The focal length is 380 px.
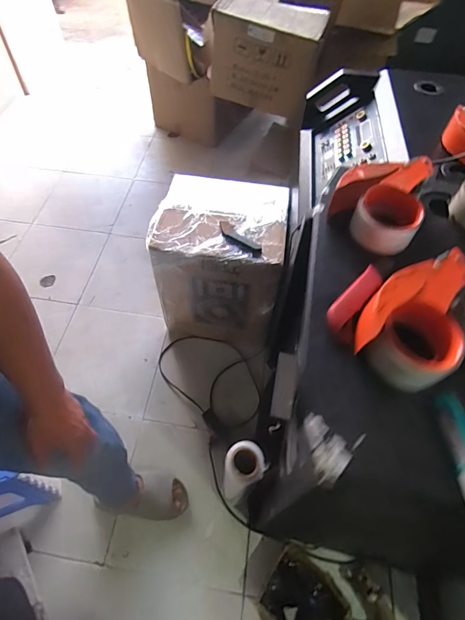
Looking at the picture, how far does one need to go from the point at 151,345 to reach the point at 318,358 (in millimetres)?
1144

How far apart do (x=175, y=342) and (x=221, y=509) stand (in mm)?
585

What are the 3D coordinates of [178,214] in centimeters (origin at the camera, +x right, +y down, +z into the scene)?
(-17.1, -30.5, 114.3)

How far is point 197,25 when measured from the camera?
5.456ft

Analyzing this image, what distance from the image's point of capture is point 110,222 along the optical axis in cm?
189.5

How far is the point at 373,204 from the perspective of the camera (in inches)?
21.56

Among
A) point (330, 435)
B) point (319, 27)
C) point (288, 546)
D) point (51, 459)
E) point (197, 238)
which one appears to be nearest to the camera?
point (330, 435)

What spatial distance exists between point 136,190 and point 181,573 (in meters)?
1.645

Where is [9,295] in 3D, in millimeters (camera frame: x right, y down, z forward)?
(-257, -20, 428)

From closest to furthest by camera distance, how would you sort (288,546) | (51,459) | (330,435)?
1. (330,435)
2. (51,459)
3. (288,546)

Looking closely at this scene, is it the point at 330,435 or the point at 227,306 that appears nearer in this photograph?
the point at 330,435

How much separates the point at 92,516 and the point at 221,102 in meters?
1.891

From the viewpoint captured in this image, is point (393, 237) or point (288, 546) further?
point (288, 546)

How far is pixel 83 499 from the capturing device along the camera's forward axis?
125.1 centimetres

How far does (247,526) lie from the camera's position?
1.237m

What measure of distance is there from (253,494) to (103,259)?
3.777 feet

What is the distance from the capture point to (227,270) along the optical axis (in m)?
1.095

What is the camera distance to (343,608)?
1.106m

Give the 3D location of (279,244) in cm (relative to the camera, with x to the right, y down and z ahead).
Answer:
(13.7, -20.2, 109.9)

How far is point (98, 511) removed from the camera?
1.257 metres

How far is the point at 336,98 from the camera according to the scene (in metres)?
1.057

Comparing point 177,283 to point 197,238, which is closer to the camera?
point 197,238

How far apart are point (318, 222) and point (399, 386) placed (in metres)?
0.272
